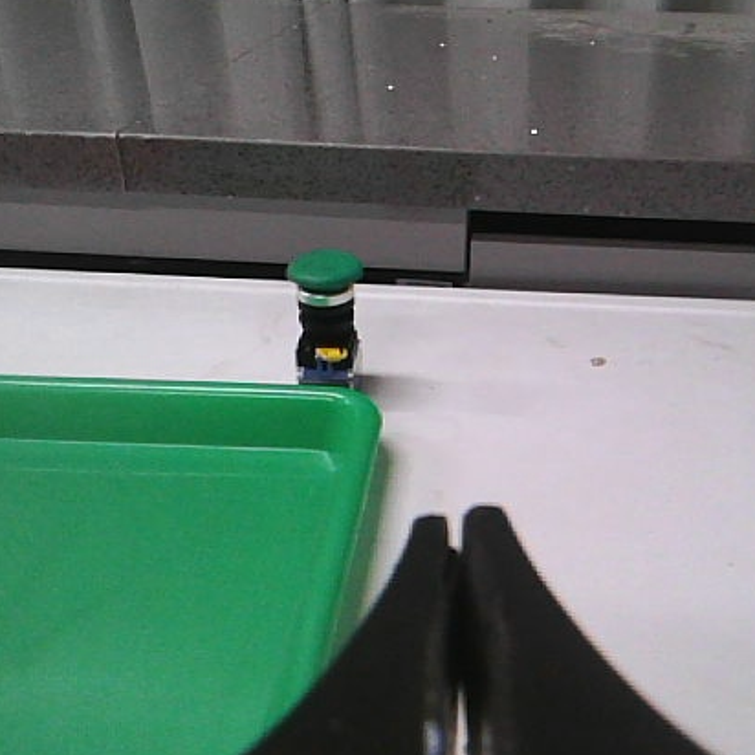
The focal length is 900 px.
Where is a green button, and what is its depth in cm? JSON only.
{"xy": [325, 272], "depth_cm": 44.5}
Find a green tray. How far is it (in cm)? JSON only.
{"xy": [114, 561], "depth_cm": 37.3}
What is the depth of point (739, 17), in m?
1.056
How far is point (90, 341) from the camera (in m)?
0.537
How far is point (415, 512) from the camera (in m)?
0.403
